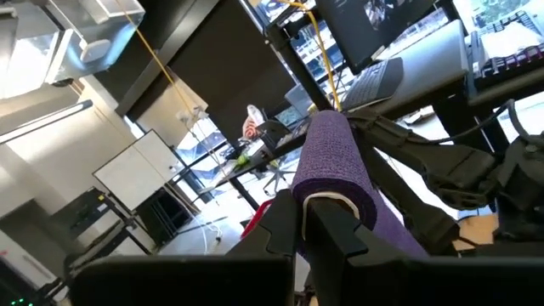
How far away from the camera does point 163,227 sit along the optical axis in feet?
15.005

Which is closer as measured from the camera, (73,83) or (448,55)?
(448,55)

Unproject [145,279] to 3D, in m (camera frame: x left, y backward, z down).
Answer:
(0.017, -0.035, 0.016)

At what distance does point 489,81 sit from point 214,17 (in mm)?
3126

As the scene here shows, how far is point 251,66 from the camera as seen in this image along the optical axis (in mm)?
3277

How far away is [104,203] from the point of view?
9.474 ft

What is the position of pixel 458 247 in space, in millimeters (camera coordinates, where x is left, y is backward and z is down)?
(-370, -546, 185)

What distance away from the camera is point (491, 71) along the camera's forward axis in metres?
0.665

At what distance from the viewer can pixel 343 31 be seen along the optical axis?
2.368 feet

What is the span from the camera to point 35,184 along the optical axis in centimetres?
383.9

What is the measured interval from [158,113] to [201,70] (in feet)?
3.626

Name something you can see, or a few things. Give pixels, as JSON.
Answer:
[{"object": "loose strip", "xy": [395, 238]}]

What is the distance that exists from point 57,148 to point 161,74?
1.896 meters

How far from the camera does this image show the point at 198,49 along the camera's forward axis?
3435 millimetres

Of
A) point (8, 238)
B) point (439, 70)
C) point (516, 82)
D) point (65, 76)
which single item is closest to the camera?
point (516, 82)

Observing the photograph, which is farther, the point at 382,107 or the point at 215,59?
the point at 215,59

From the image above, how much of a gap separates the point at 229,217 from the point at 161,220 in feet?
4.580

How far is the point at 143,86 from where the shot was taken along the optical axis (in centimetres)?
396.4
